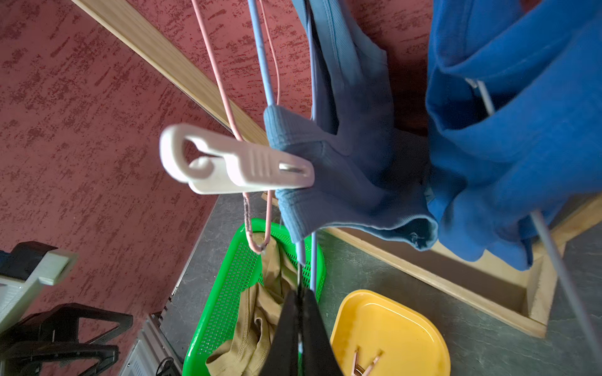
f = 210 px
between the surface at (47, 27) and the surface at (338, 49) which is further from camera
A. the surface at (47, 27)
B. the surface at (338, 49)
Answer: A.
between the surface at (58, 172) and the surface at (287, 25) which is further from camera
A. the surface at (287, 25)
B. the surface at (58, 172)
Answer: B.
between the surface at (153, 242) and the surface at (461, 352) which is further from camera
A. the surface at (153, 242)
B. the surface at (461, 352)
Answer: A.
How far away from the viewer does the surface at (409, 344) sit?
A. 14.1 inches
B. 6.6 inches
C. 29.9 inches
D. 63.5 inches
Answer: A.
